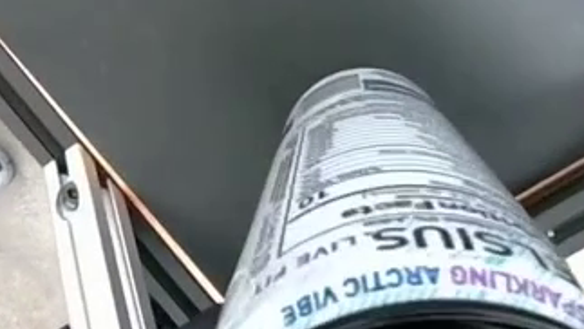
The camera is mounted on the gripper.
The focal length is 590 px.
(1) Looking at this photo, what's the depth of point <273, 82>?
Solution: 21 centimetres
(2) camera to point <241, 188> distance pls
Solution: 22 centimetres
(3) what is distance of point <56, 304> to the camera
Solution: 127 centimetres
